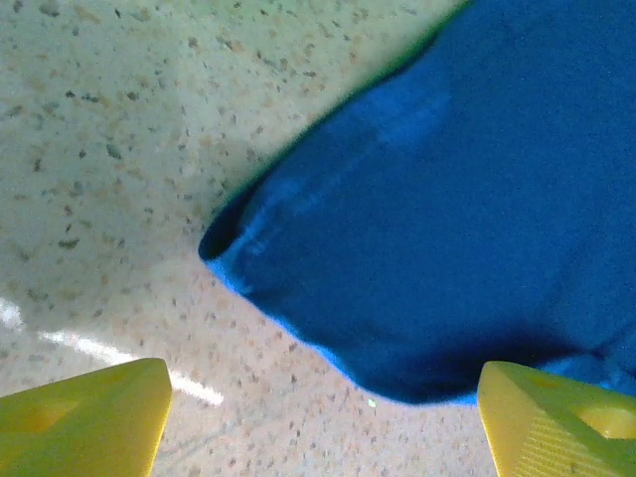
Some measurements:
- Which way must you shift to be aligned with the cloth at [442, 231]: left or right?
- Right.
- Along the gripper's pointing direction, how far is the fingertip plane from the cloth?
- Approximately 0.068 m.
